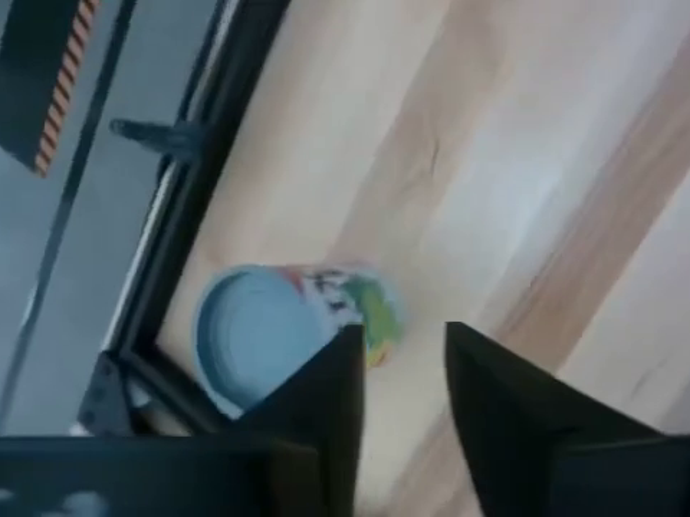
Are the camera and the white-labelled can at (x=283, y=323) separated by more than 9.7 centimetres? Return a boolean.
True
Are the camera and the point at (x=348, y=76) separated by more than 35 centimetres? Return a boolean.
False
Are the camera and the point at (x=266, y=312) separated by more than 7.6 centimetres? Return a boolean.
True
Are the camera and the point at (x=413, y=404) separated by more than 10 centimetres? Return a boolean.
True
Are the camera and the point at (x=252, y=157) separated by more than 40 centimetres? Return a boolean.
False
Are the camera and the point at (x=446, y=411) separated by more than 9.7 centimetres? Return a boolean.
True
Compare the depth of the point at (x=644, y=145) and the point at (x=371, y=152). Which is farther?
Probably the point at (x=371, y=152).
